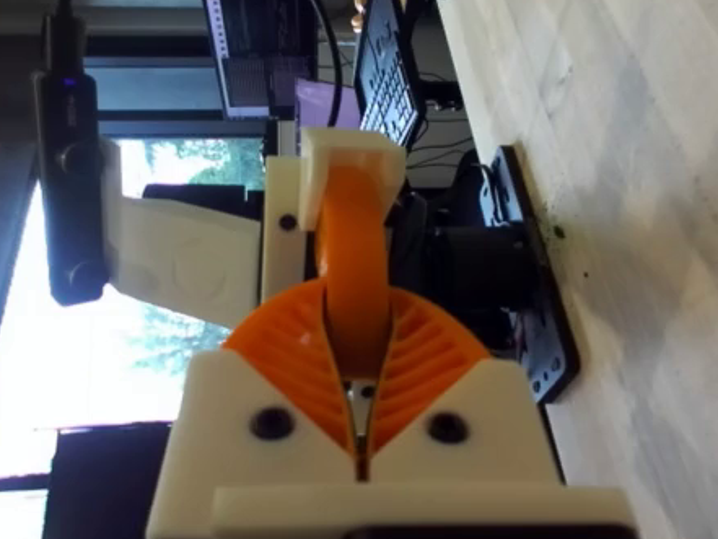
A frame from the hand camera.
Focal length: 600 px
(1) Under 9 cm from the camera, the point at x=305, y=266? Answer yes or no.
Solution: No
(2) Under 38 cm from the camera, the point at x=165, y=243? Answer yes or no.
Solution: Yes
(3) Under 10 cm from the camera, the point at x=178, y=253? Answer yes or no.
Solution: No
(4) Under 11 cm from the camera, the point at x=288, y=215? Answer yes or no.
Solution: No
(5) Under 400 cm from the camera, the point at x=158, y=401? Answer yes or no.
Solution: Yes
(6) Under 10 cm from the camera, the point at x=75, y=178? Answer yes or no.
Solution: No
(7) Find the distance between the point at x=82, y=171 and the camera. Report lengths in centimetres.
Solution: Around 23.0 cm
